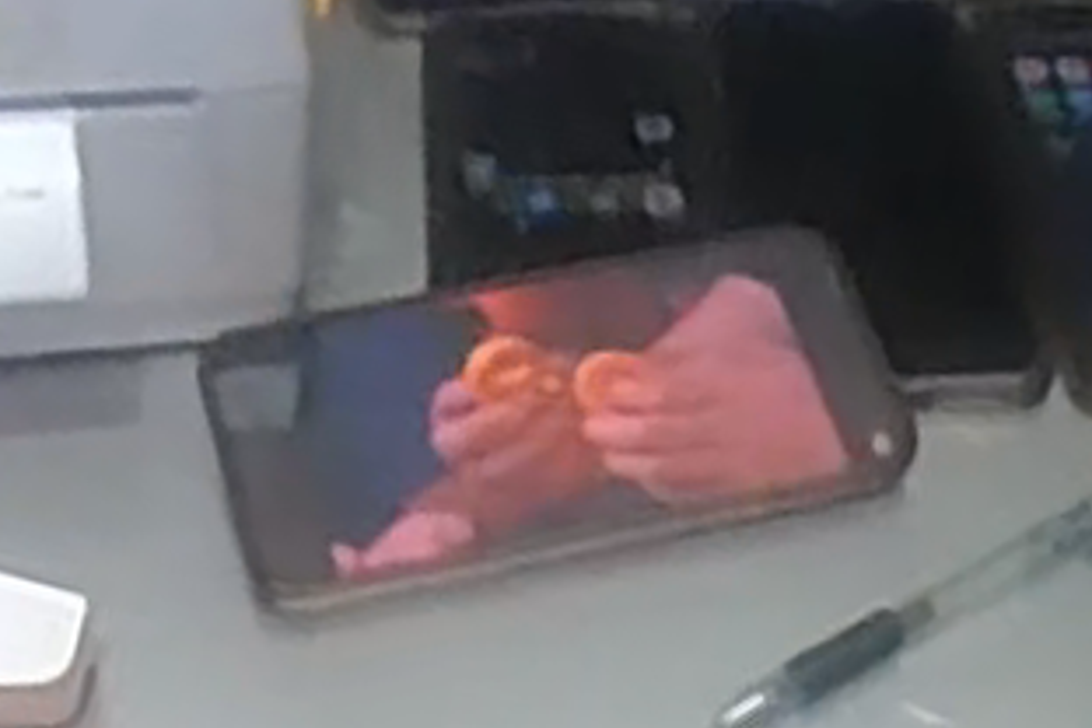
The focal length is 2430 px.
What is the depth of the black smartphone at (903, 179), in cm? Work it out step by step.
Opposite edges: (818, 2), (927, 404)
True size across the line of sight ≈ 11.1 cm
Apparent size = √((927 - 818)² + (404 - 2)²) = 417 px
Distance from the camera = focal length · true size / apparent size = 2430 · 11.1 / 417 = 64.7 cm
